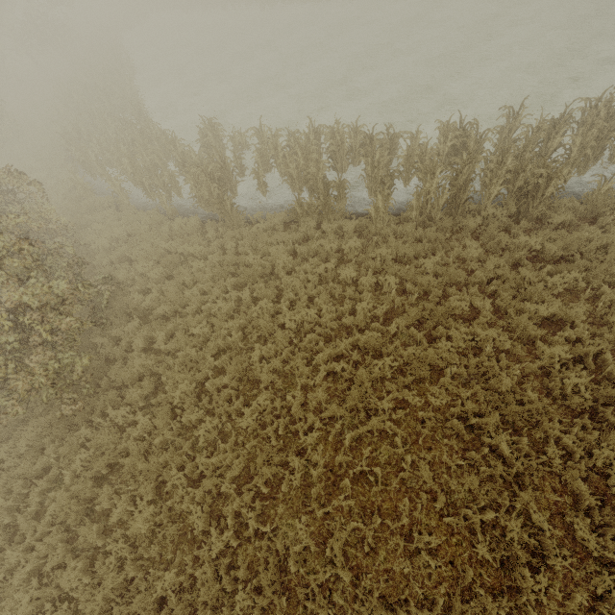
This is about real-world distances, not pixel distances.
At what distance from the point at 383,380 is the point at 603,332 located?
499 cm

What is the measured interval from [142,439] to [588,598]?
8891 millimetres

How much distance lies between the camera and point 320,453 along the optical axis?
6375mm

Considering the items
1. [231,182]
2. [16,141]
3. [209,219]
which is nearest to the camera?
[209,219]

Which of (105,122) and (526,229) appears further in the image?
(105,122)

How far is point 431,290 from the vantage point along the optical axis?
8.27m

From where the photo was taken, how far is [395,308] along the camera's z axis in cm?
834

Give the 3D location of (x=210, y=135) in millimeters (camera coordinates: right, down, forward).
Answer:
(-4380, -7822, 13945)

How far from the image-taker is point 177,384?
751cm

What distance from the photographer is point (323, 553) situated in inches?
224

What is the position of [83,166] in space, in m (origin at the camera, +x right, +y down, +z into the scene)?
(-11.07, -6.94, 15.16)

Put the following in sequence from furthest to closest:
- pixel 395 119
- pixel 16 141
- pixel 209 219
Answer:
pixel 16 141, pixel 395 119, pixel 209 219

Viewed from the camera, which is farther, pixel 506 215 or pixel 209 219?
pixel 209 219

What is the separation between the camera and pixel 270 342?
816cm

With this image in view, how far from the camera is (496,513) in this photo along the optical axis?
5598 millimetres

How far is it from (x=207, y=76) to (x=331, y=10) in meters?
14.0

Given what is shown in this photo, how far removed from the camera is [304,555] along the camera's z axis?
5734mm

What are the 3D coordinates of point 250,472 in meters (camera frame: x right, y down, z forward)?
(-1.25, 3.59, 6.70)

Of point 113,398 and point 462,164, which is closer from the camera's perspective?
point 113,398

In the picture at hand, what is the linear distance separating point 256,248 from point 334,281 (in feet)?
10.8

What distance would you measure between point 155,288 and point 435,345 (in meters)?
8.60

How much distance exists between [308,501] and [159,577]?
310 centimetres

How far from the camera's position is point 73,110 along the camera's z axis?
2128 cm
